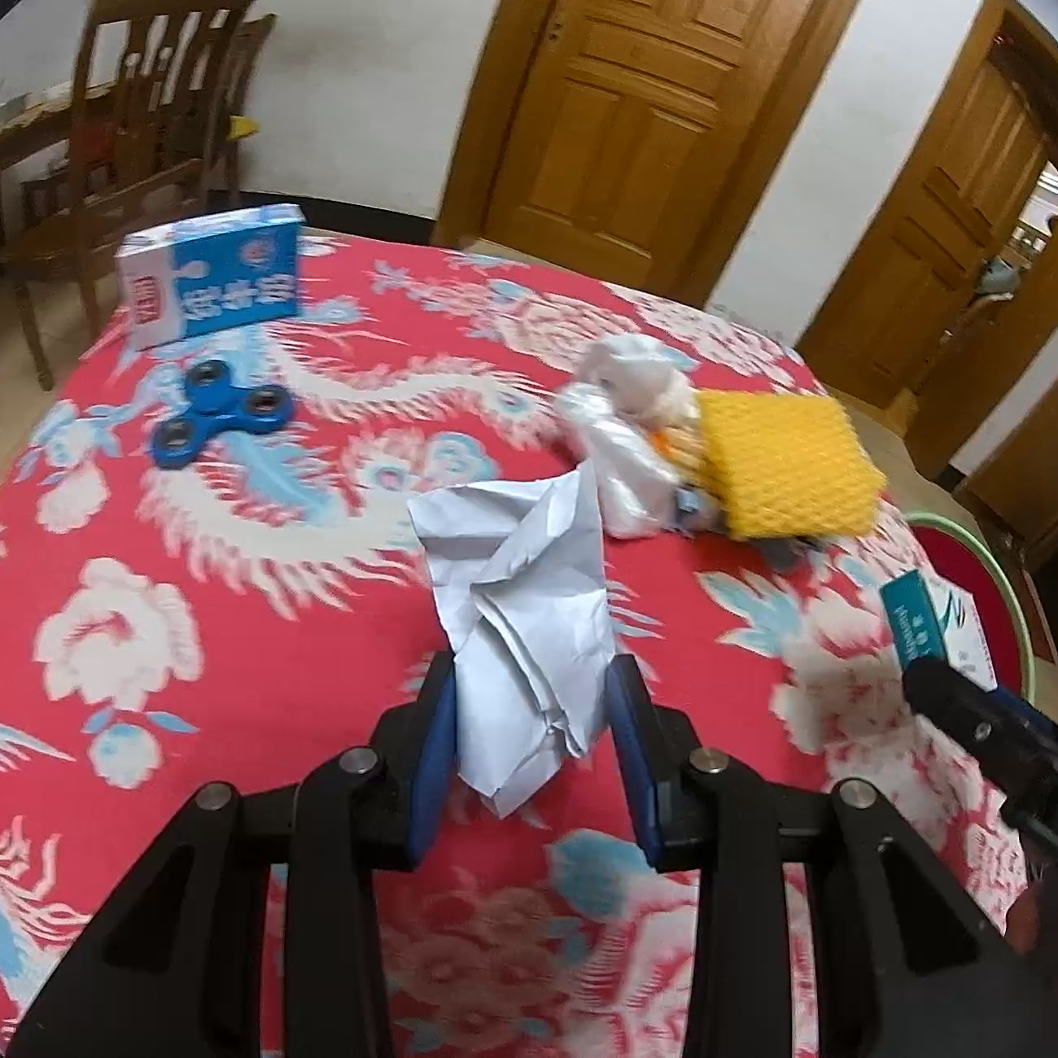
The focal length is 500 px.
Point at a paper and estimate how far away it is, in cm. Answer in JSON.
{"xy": [513, 553], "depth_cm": 11.1}
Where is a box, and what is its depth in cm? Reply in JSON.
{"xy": [191, 277], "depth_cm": 19.4}
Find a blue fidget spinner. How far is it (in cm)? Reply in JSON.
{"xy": [219, 405], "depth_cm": 18.5}
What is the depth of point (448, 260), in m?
0.345
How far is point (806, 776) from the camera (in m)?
0.168
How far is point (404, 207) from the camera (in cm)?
145.6
